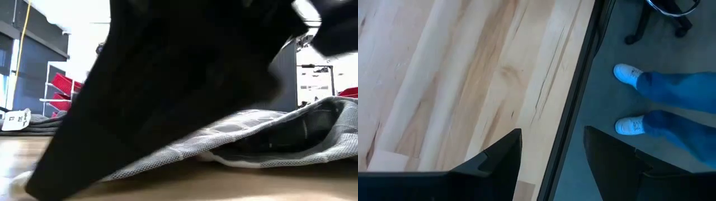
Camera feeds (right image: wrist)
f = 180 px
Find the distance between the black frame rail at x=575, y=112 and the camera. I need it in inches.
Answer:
Approx. 9.5 in
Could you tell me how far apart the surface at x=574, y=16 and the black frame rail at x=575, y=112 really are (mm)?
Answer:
Approx. 129 mm
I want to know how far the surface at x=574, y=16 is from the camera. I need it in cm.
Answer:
Approx. 24.2 cm
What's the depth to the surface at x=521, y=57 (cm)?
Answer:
Approx. 22.6 cm
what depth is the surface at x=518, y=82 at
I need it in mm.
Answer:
Approx. 224 mm
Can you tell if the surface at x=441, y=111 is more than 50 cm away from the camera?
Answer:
Nope
